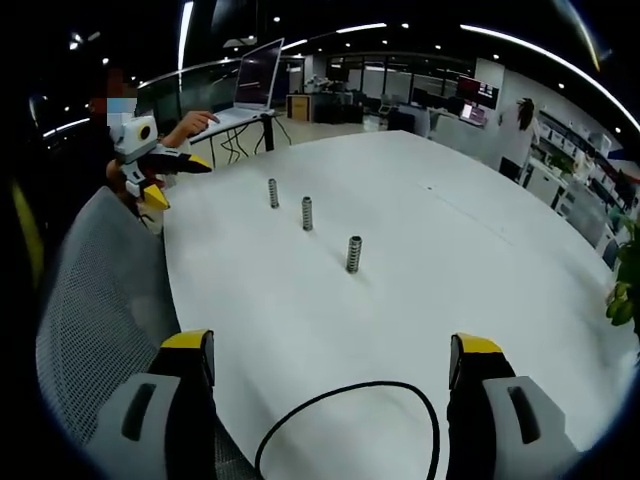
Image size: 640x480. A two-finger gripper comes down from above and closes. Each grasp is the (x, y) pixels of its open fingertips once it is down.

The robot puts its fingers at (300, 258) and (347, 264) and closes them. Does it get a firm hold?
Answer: No

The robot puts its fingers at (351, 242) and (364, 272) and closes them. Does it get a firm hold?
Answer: Yes

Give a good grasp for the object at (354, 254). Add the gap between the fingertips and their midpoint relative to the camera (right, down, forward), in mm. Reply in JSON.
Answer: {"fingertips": [[340, 263], [366, 250]], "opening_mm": 43, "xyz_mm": [34, 15, 274]}

